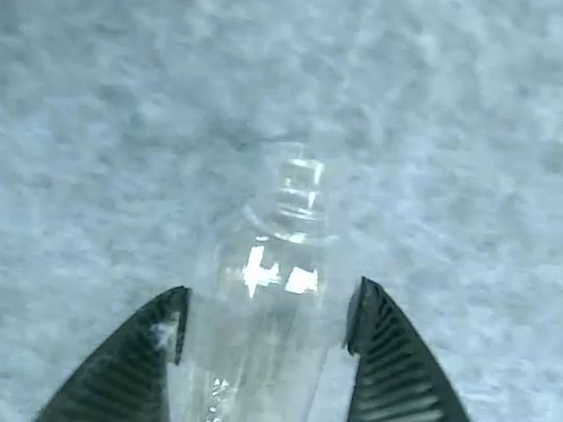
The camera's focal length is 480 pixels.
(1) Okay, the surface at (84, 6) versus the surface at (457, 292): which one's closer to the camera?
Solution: the surface at (84, 6)
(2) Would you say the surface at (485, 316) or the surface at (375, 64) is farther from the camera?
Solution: the surface at (485, 316)
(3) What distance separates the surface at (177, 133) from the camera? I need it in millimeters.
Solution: 121 mm
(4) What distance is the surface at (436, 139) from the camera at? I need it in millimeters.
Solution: 121 mm
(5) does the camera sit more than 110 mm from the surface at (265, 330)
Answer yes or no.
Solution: yes
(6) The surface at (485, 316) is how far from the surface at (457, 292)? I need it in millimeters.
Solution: 12 mm
